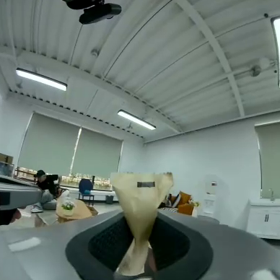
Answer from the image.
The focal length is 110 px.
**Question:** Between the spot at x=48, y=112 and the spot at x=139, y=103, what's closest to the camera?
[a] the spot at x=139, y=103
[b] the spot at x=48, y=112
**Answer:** [a] the spot at x=139, y=103

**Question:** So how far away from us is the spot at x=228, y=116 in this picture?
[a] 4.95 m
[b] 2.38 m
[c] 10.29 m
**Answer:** [b] 2.38 m

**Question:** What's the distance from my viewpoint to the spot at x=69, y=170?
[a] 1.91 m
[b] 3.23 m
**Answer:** [b] 3.23 m

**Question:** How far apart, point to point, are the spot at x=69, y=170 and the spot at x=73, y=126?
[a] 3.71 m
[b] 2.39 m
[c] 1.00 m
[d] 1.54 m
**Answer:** [d] 1.54 m

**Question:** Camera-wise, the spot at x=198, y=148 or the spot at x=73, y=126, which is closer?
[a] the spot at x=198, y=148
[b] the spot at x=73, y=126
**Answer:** [a] the spot at x=198, y=148

